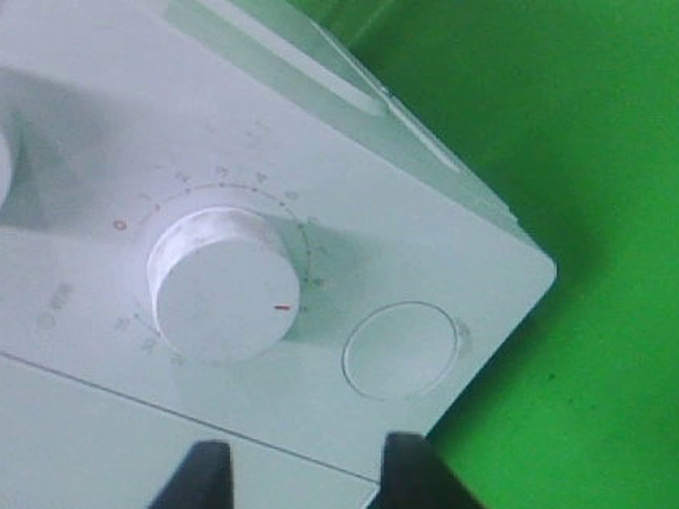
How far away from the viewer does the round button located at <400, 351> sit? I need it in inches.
9.1 inches
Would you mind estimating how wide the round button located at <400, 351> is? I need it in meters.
0.034 meters
